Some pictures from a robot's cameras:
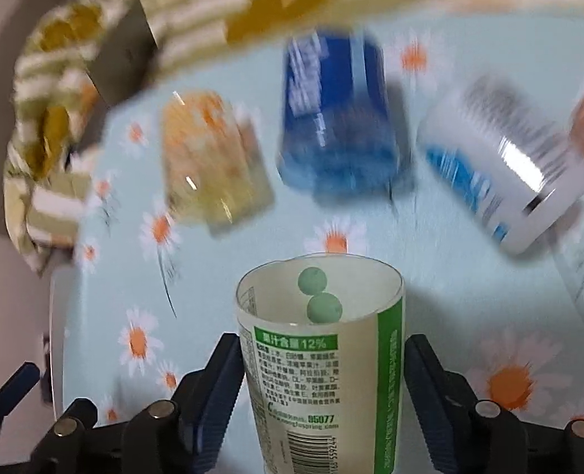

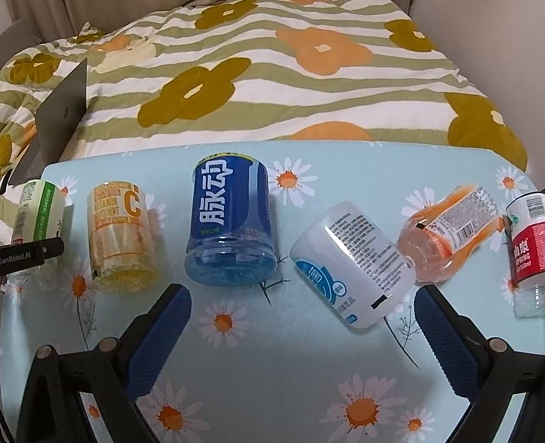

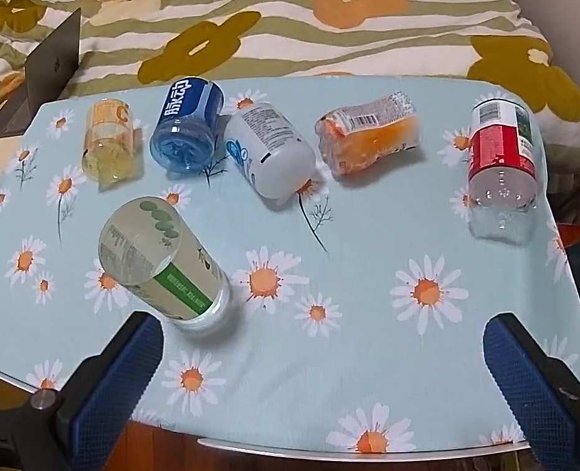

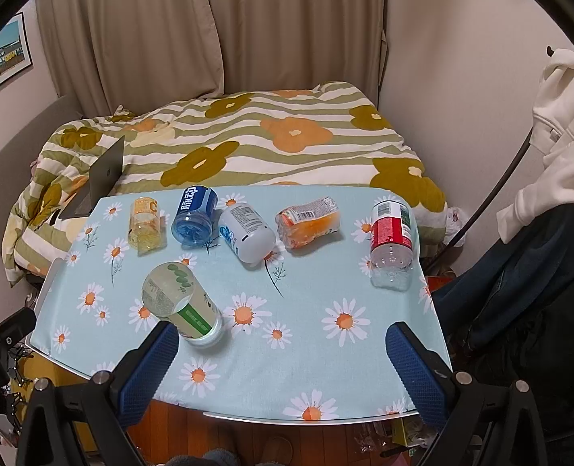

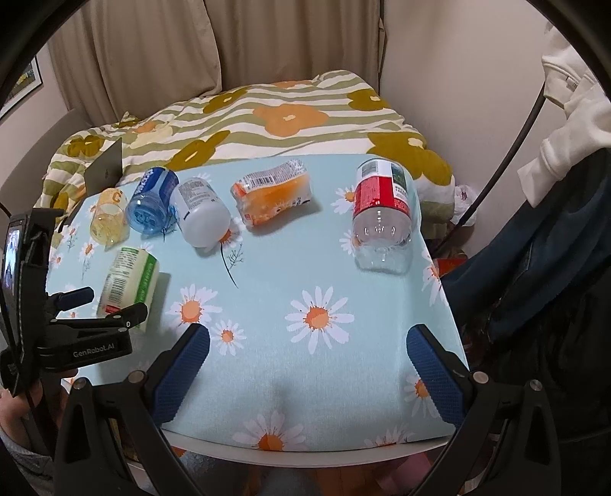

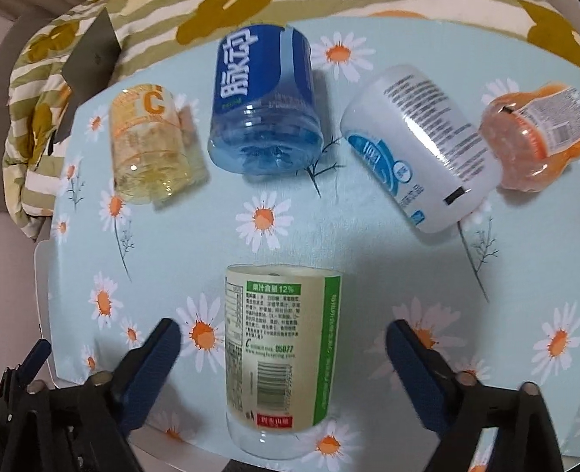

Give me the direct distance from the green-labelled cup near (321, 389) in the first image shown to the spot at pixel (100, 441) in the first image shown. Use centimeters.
6.2 cm or so.
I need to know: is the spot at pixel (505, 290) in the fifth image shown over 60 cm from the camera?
No
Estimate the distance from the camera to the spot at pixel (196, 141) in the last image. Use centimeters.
The camera is 19.8 cm from the spot at pixel (196, 141) in the last image.
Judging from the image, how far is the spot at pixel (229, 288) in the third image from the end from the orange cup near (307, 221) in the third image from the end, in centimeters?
Straight line: 14.6 cm.
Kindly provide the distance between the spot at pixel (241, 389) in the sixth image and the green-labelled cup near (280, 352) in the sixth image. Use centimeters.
About 3.1 cm, straight-line.
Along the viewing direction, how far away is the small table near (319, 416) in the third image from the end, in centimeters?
It's about 22.4 cm away.
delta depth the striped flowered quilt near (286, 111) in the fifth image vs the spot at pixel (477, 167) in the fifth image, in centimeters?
Estimated 24.3 cm.
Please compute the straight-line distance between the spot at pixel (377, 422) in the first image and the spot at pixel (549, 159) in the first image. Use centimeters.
roughly 12.0 cm
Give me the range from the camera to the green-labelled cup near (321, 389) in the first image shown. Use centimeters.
About 8.5 cm.
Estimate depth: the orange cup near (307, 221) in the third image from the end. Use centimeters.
About 34.7 cm from the camera.
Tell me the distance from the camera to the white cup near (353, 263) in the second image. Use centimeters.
Looks like 15.7 cm.
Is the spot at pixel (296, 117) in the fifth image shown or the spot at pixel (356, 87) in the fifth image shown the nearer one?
That's the spot at pixel (296, 117) in the fifth image shown.
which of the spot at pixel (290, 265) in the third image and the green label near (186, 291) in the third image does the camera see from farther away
My answer is the spot at pixel (290, 265) in the third image.
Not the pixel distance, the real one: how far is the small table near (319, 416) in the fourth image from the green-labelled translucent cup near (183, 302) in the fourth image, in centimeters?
~20.0 cm
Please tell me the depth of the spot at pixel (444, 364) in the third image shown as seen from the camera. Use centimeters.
Somewhere near 26.6 cm.
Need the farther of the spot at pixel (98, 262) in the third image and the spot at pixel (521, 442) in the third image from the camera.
The spot at pixel (98, 262) in the third image, by depth.
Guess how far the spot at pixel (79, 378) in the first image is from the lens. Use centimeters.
29.8 cm or so.
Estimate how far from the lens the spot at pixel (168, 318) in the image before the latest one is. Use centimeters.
Its depth is about 22.3 cm.
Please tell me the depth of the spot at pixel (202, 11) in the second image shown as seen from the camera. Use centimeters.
85.6 cm or so.
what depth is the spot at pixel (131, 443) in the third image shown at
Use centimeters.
Somewhere near 94.3 cm.
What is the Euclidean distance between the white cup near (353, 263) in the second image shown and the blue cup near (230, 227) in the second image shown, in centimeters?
I get 8.0 cm.
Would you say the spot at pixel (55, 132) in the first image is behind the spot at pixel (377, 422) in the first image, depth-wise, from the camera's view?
Yes
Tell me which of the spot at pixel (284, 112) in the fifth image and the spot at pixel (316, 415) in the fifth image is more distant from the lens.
the spot at pixel (284, 112) in the fifth image
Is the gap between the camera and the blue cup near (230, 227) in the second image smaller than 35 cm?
Yes
